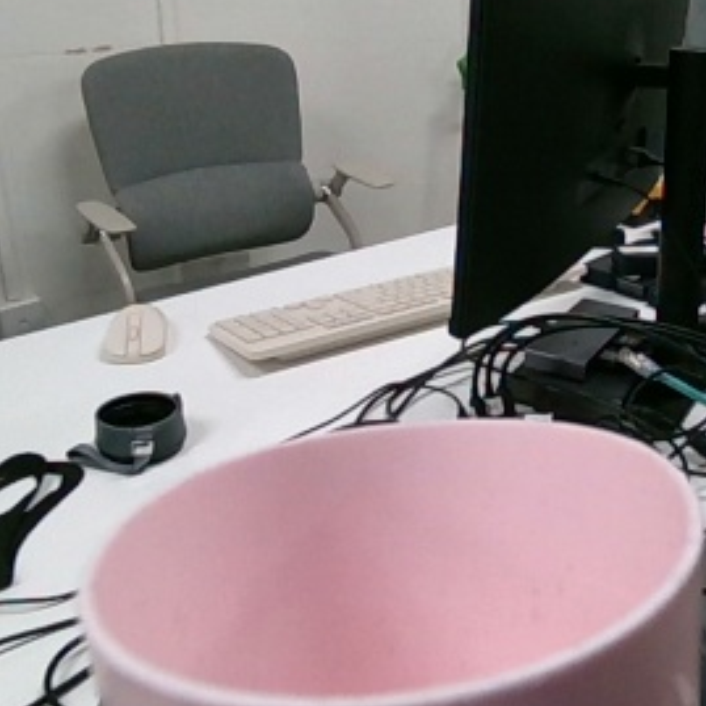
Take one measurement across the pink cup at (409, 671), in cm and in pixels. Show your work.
Real span: about 6.0 cm
Endpoints: (95, 671), (699, 671)
Apparent span = 699 - 95 = 604 px
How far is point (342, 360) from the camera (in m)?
1.06
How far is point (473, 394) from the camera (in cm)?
92.3
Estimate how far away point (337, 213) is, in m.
2.26
